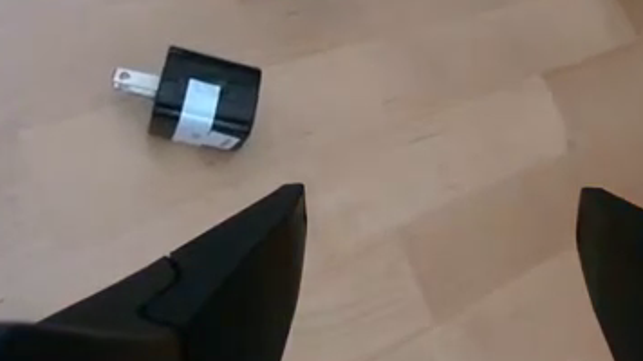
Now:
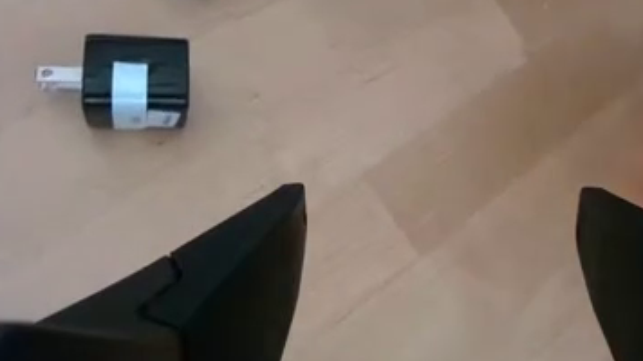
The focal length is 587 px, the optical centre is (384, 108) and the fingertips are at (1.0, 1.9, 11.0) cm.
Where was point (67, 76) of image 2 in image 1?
[143, 82]
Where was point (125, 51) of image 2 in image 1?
[202, 70]
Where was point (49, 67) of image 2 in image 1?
[128, 71]
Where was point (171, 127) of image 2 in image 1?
[225, 149]
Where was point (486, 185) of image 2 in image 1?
[511, 264]
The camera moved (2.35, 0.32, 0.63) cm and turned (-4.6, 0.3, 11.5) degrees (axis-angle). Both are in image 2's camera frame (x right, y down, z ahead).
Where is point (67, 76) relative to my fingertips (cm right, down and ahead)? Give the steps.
Match in image 1: (143, 82)
Lens distortion: small
With the camera's turn undone = (143, 82) rotated by (4.6, -0.3, -11.5) degrees = (133, 84)
Shift in x = 133 − 67 = 66 px
Pixels from centre = 133 − 384 = -251 px
Depth = (focal length × move right − pixels from centre × move ahead) / shift = (587 × 2.35 − (-251) × 0.63) / 66 = (1379.45 − (-158.13)) / 66 = 1537.58 / 66 = 23.3 cm
Right of the camera = (x − centre x) × depth / focal length = (67 − 384) × 23.3 / 587 = -12.6 cm
Down from the camera = (y − centre y) × depth / focal length = (76 − 108) × 23.3 / 587 = -1.3 cm
Offset = (right, down, depth) − fingertips = (-12.6, -1.3, 23.3) − (1.0, 1.9, 11.0) = (-13.6, -3.2, 12.3) cm
Would closing now pinch that exact spot? no
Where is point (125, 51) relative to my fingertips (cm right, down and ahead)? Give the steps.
Match in image 1: (202, 70)
Lens distortion: small
With the camera's turn undone = (202, 70) rotated by (4.6, -0.3, -11.5) degrees = (189, 60)
Shift in x = 189 − 125 = 64 px
Pixels from centre = 189 − 384 = -195 px
Depth = (focal length × move right − pixels from centre × move ahead) / shift = (587 × 2.35 − (-195) × 0.63) / 64 = (1379.45 − (-122.85)) / 64 = 1502.3 / 64 = 23.5 cm
Right of the camera = (x − centre x) × depth / focal length = (125 − 384) × 23.5 / 587 = -10.4 cm
Down from the camera = (y − centre y) × depth / focal length = (51 − 108) × 23.5 / 587 = -2.3 cm
Offset = (right, down, depth) − fingertips = (-10.4, -2.3, 23.5) − (1.0, 1.9, 11.0) = (-11.4, -4.2, 12.5) cm
Would closing now pinch that exact spot? no
